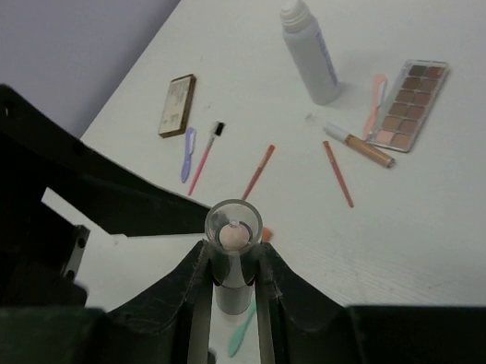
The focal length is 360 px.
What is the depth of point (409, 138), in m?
0.428
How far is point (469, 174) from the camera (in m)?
0.382
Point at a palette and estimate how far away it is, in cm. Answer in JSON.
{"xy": [404, 111], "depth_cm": 44.6}
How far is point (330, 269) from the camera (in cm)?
40.7
